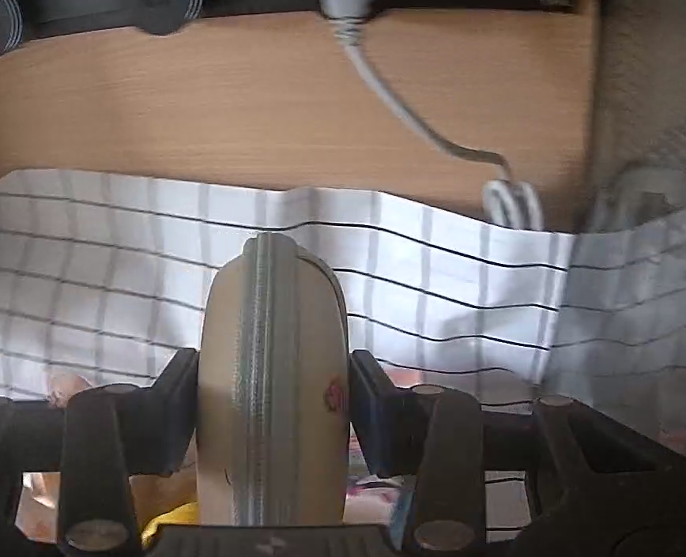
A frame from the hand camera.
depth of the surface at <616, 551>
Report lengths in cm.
5.5 centimetres

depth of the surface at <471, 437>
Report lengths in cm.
8.3 centimetres

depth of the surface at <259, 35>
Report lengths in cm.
37.1 centimetres

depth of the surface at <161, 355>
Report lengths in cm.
48.4 centimetres

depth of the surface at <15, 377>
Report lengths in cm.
48.1 centimetres

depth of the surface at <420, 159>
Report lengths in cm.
40.5 centimetres

